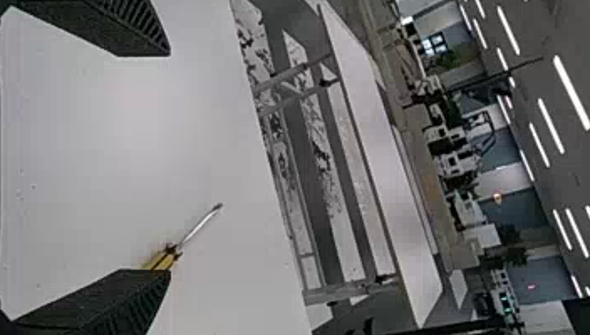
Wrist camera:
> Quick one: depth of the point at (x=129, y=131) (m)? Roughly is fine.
About 0.4 m
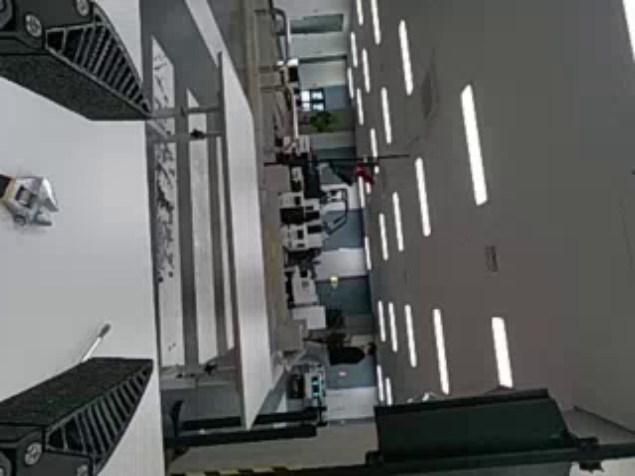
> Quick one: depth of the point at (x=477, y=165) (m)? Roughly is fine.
About 4.5 m
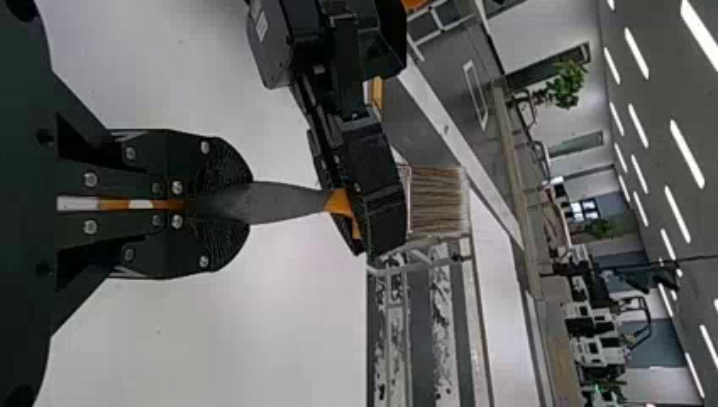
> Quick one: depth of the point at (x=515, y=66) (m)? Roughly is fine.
About 9.0 m
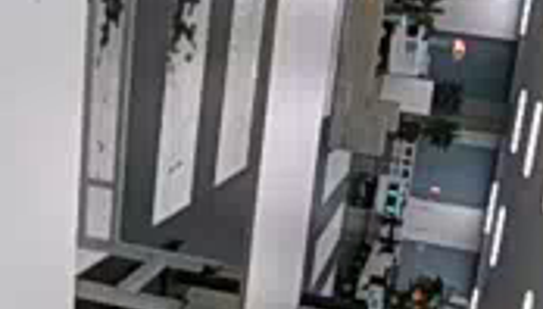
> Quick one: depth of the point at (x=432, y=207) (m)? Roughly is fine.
About 13.7 m
